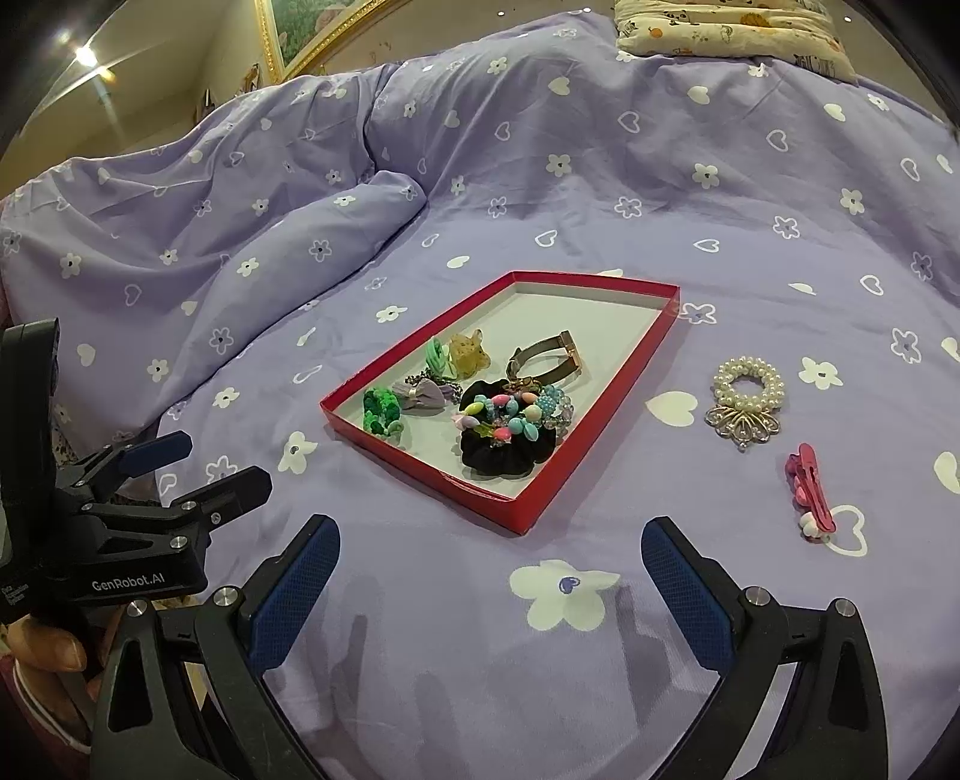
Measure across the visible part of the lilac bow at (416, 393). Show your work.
Physical span ≈ 4.5 cm
Edge pixels: (395, 394), (452, 393)
Apparent span = √((452 − 395)² + (394 − 393)²) = 57 px
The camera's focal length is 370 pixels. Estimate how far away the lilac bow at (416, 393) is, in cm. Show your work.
Distance = focal length × physical span ÷ apparent span = 370 × 4.5 ÷ 57 = 29.2 cm
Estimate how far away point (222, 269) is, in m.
0.54
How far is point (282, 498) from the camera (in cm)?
24.9
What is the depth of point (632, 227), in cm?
45.1
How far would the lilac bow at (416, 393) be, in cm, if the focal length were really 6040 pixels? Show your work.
Distance = focal length × physical span ÷ apparent span = 6040 × 4.5 ÷ 57 = 476.8 cm
